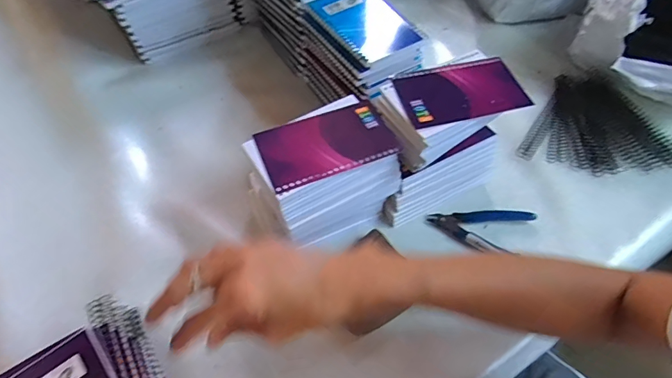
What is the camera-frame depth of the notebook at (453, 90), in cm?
44.7
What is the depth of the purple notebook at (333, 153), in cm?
43.0
